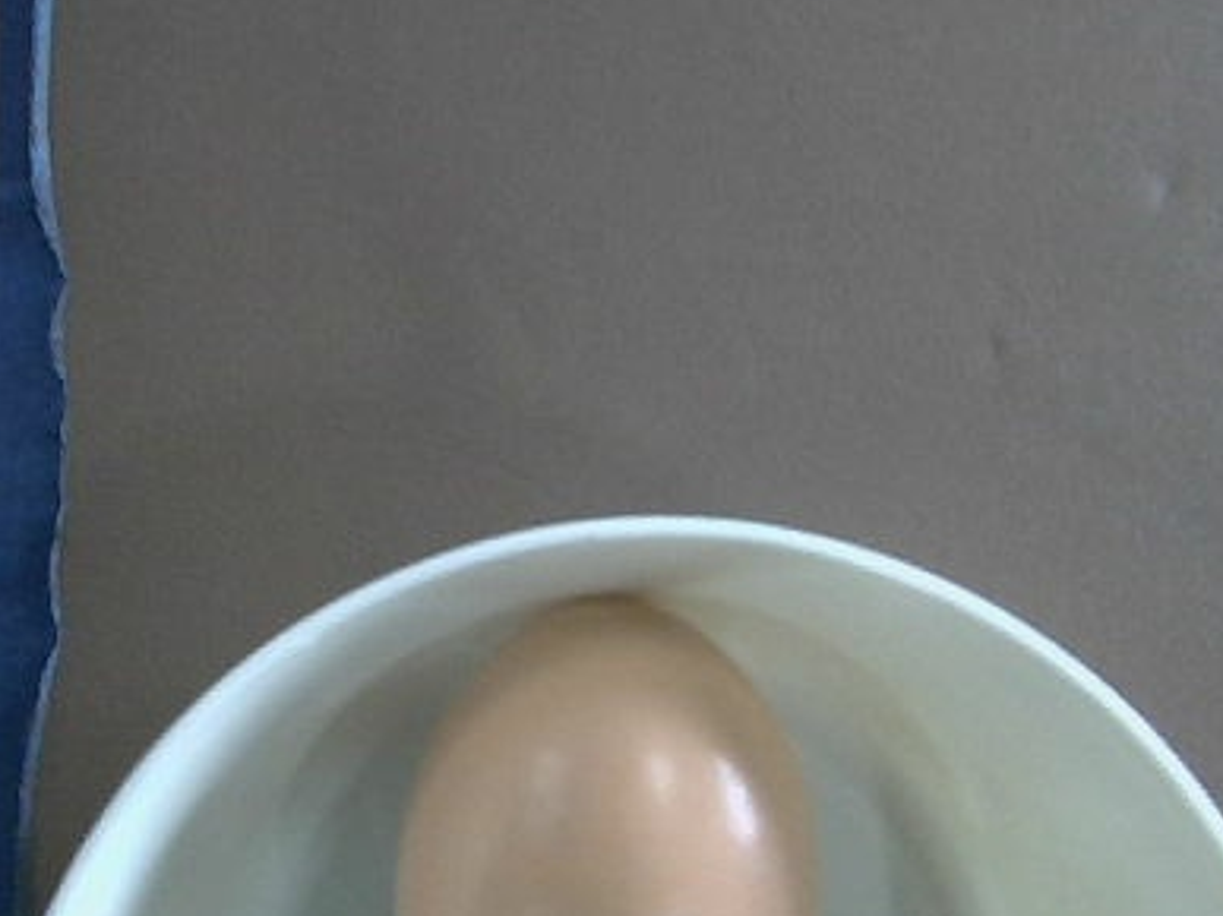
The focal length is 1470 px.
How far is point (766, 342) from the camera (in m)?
0.186
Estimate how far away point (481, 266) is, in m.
0.186
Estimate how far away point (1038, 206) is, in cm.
18.7
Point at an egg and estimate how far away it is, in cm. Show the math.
Location: (608, 844)
Edge pixels: (396, 895), (813, 895)
Apparent size = 813 − 396 = 417 px
Actual size ≈ 4.4 cm
Distance from the camera = focal length × actual size ÷ apparent size = 1470 × 4.4 ÷ 417 = 15.5 cm
